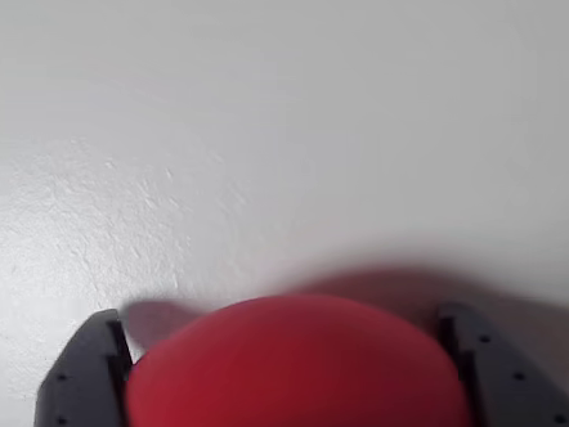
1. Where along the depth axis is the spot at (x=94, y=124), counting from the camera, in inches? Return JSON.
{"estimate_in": 4.9}
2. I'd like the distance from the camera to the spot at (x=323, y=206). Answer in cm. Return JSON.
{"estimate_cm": 12.0}
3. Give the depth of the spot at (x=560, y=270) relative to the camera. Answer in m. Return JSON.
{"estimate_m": 0.115}
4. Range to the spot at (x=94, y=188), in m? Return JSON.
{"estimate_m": 0.125}
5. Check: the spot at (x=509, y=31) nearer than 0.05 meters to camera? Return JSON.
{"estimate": false}
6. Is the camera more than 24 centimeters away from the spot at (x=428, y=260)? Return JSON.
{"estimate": false}
